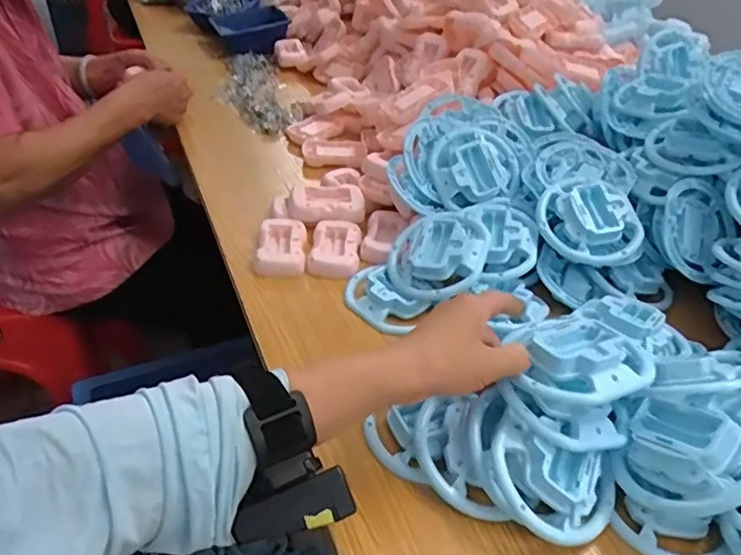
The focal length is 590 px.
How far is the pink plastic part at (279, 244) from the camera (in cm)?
62.9
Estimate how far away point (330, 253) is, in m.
0.623
